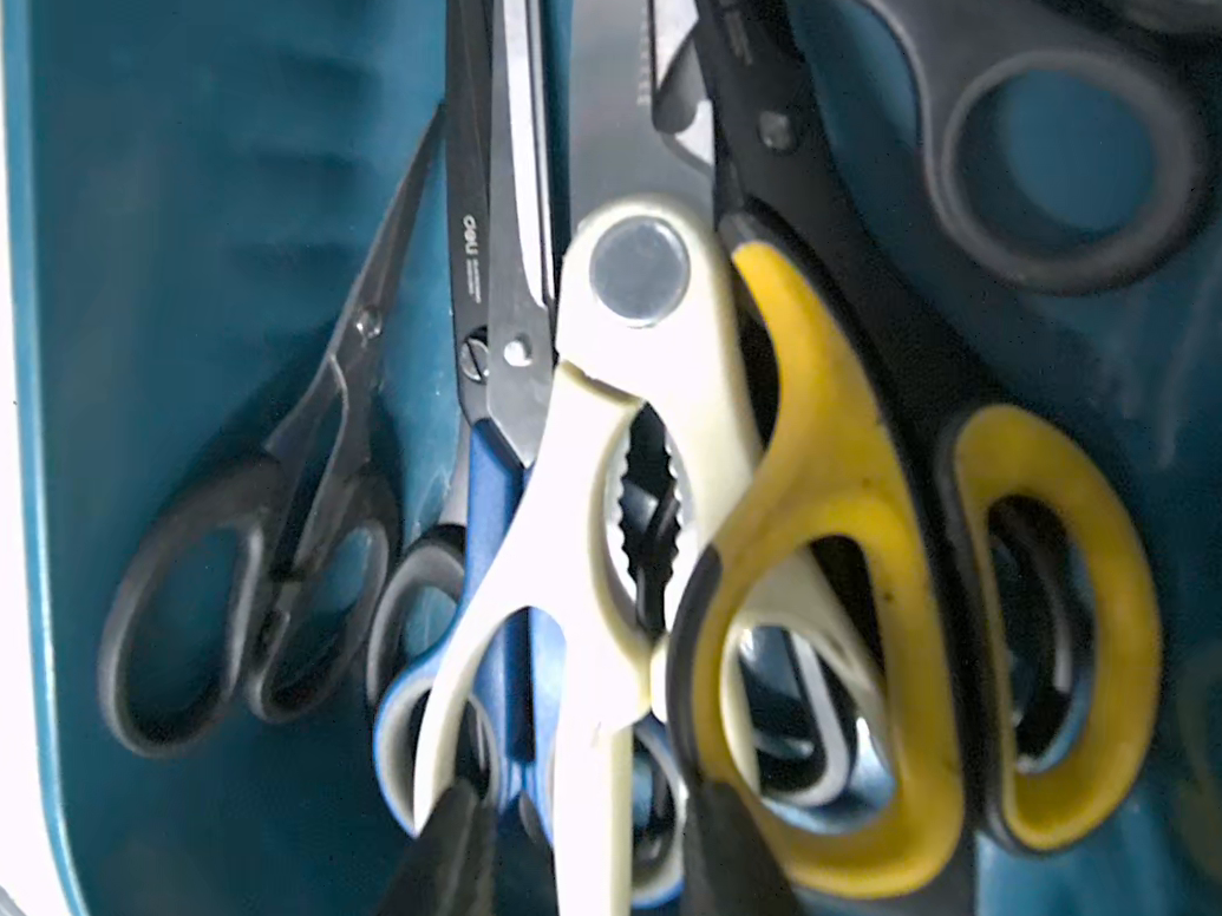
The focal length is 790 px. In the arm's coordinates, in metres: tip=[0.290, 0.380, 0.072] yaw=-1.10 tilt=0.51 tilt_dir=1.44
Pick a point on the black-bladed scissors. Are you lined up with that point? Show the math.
Black-bladed scissors: pixel (294, 503)
Going straight down, the gripper lands at: (619, 714)
Error right in the image ≈ -0.066 m
Error up in the image ≈ 0.020 m
Image right, in the arm's axes = (cos(yaw), sin(yaw)) = (cos(-1.10), sin(-1.10)) = (0.454, -0.891)
Image up, in the arm's axes = (-sin(yaw), cos(yaw)) = (0.891, 0.454)
Move = error right · image right + error up · image up = -0.066 · (0.454, -0.891) + 0.020 · (0.891, 0.454) = (-0.012, 0.068) m
Target = tip + move = (0.290, 0.380) + (-0.012, 0.068) = (0.278, 0.448) m
Distance to move = √((-0.012)² + 0.068²) = 0.069 m
Lined up (within 0.02 m)? 0.069 ≥ 0.02, so no
